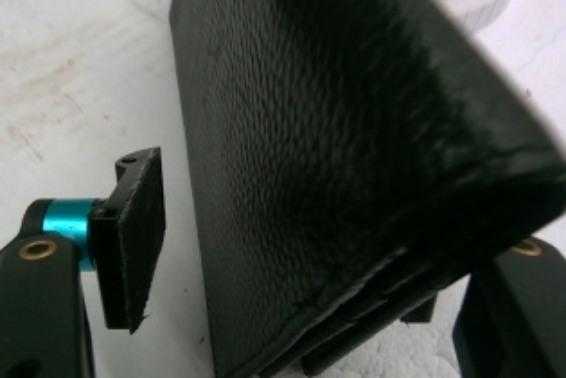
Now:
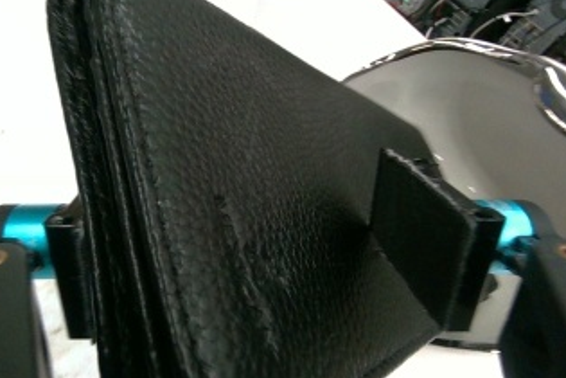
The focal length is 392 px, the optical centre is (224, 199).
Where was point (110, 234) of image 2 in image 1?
on the gripper
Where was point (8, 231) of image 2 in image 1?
on the gripper
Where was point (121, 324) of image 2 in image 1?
on the gripper
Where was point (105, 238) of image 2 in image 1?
on the gripper
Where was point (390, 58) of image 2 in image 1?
out of view
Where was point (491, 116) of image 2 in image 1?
out of view
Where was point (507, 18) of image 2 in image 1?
out of view
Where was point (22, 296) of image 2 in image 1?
on the gripper
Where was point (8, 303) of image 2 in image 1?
on the gripper
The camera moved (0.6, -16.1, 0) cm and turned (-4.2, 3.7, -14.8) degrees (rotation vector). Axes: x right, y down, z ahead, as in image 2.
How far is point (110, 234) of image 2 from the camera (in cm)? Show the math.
In image 1: it moves with the camera, so can't triangulate
Estimated depth ≈ 7.2 cm
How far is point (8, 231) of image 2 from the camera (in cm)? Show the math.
In image 1: it moves with the camera, so can't triangulate
Estimated depth ≈ 8.2 cm
